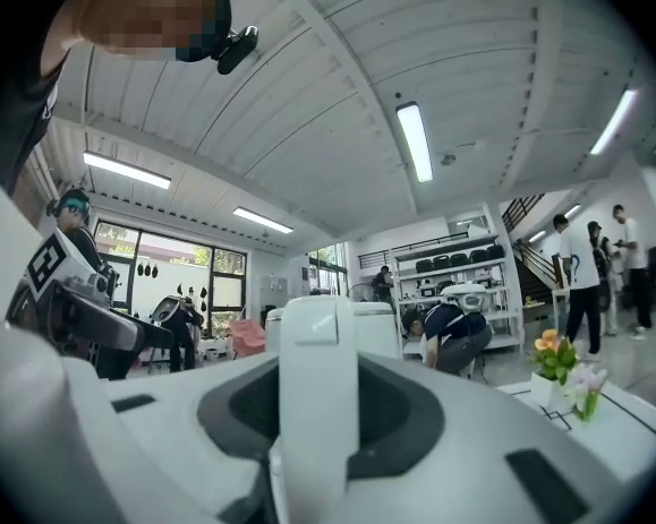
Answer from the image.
Query: Say the depth of the point at (223,265).
Result: 3.8 metres
Query: What's the distance to the point at (258,212) from the camera position?
Result: 3.1 metres
Query: Estimate depth: the point at (419,190).
Result: 2.7 metres
Query: closer one? the point at (250,183) / the point at (324,196)
Result: the point at (250,183)
Query: Which object, the point at (463,269) or the point at (289,111), has more distance to the camera?
Result: the point at (463,269)
Query: So how far is the point at (250,183) from the point at (419,190)?
Result: 2.8 metres
